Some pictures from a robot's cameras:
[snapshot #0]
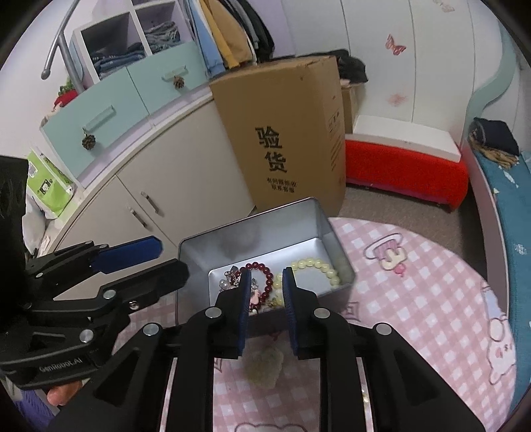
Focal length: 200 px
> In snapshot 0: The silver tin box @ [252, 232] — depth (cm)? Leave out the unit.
21.1
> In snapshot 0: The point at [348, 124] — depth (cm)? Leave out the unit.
94.1
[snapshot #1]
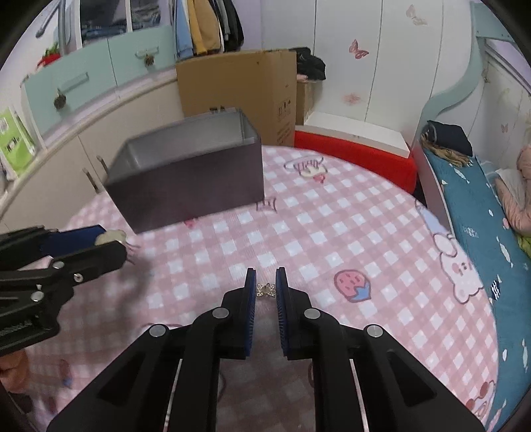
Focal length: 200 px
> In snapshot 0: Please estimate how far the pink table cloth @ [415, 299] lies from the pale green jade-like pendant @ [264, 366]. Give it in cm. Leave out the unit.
16.4
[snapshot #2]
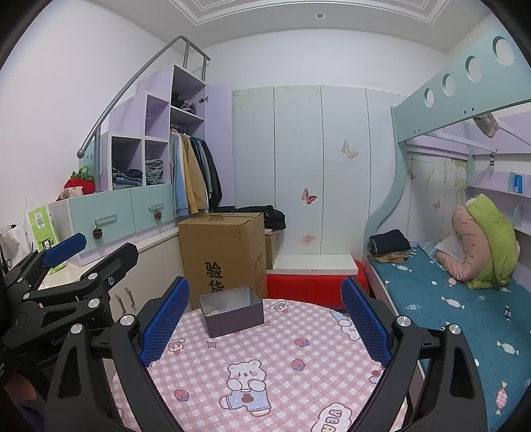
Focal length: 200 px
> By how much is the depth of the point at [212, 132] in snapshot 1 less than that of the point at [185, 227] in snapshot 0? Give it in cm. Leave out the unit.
60.7
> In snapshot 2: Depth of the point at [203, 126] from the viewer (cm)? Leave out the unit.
161.8
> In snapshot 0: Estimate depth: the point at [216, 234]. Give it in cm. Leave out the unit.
20.2
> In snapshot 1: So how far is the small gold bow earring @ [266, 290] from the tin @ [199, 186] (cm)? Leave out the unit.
10.1
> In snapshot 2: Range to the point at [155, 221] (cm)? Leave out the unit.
109.3
